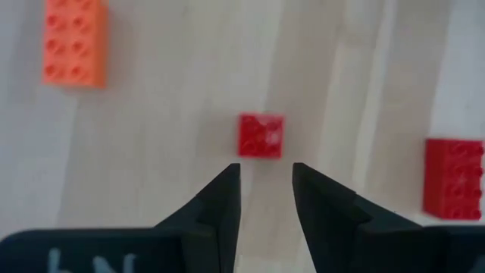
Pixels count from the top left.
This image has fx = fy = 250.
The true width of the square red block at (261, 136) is 1.3 in.
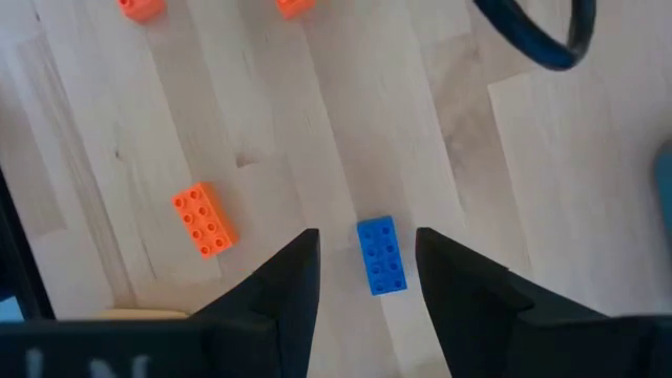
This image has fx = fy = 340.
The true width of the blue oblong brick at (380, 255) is 1.3 in.
